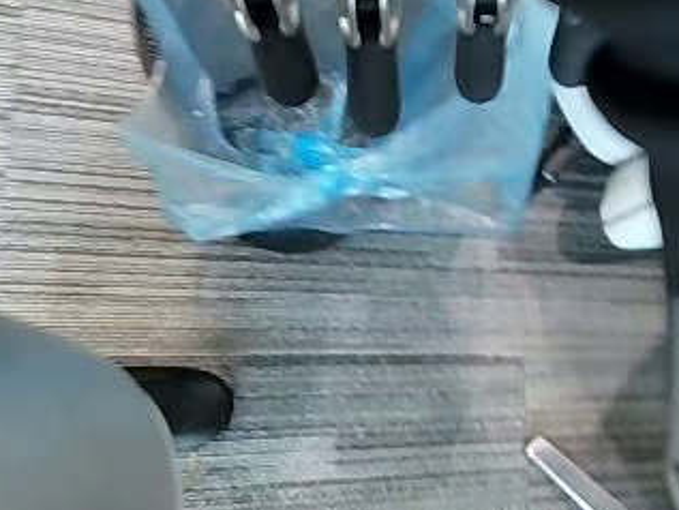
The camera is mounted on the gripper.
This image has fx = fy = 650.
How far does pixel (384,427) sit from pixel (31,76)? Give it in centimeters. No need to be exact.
approx. 43cm

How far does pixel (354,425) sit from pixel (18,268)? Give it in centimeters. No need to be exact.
approx. 30cm

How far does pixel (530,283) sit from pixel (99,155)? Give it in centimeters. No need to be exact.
approx. 42cm

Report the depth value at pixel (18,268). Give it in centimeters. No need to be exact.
approx. 56cm

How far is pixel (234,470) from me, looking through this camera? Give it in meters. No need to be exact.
approx. 0.57m

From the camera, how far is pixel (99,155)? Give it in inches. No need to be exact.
approx. 23in

